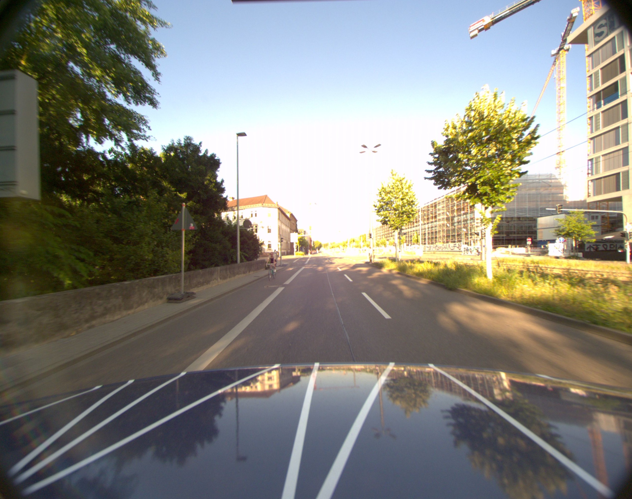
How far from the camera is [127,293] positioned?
524 cm

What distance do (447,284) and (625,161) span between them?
143 ft

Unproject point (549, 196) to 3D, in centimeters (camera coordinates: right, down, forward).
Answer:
(6332, -1522, 6052)

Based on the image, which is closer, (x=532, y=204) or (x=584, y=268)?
(x=584, y=268)

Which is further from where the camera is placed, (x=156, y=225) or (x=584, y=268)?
(x=584, y=268)

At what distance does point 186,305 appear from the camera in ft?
22.3

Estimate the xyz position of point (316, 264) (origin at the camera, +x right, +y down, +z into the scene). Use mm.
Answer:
(-54, 1386, 24465)

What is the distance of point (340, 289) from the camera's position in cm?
936

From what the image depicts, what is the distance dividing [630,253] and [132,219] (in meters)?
43.8

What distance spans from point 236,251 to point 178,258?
29.5 feet

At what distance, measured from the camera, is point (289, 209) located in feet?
258

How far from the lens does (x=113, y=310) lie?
486cm

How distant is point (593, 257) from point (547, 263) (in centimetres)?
2158

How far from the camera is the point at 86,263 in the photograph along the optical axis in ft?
18.4

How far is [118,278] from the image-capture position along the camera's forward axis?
6.59 metres

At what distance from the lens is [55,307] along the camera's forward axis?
3828 mm

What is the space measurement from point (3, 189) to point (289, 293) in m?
7.09

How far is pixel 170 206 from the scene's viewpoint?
8.77 m

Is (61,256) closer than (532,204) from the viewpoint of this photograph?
Yes

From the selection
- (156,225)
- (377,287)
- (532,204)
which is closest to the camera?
(156,225)

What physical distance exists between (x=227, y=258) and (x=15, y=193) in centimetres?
1118

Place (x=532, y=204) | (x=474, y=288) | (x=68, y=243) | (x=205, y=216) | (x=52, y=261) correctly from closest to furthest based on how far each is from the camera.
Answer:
(x=52, y=261) < (x=68, y=243) < (x=474, y=288) < (x=205, y=216) < (x=532, y=204)

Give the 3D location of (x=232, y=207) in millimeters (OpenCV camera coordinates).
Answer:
(-21748, -11306, 57112)
